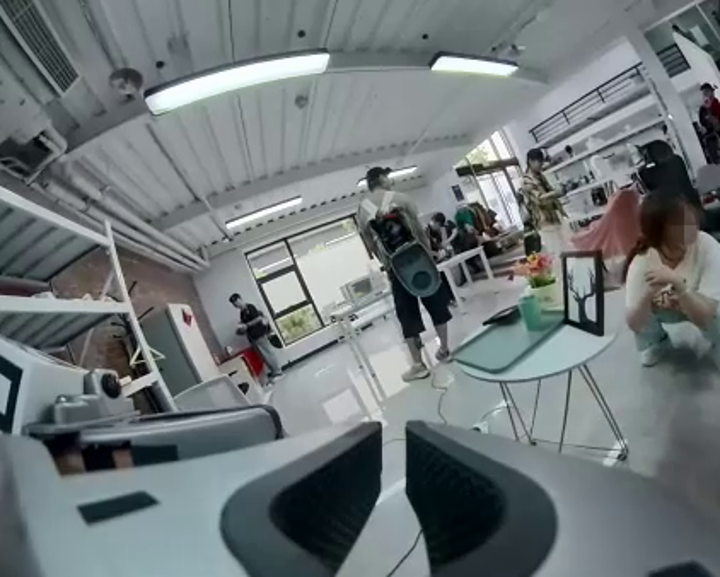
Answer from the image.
<question>How far back from the lens is pixel (403, 296)?
1. 2.23 m 2. 0.85 m 3. 1.38 m</question>
<answer>1.</answer>
<question>Judging by depth only, is pixel (282, 258) nearer to the viewer than pixel (355, 104)?
1. Yes 2. No</question>
<answer>2.</answer>
<question>For this image, determine the depth of pixel (246, 260).
1. 4.56 m 2. 14.58 m 3. 8.16 m</question>
<answer>1.</answer>
<question>I need the actual distance from pixel (403, 296) to pixel (282, 258), not the on-screen one.
1. 1.58 m 2. 3.03 m 3. 0.82 m</question>
<answer>2.</answer>
<question>Is distance camera to pixel (157, 284) smaller than 1.9 m?
1. No 2. Yes</question>
<answer>1.</answer>
<question>Tell me how far it is between pixel (246, 260) and pixel (251, 280).
1. 0.38 m 2. 0.82 m</question>
<answer>1.</answer>
<question>Pixel (490, 217) — depth?
1. 4.58 m 2. 8.94 m</question>
<answer>1.</answer>
<question>Does pixel (251, 280) fall at a range of less than 3 m from the camera?
1. No 2. Yes</question>
<answer>1.</answer>
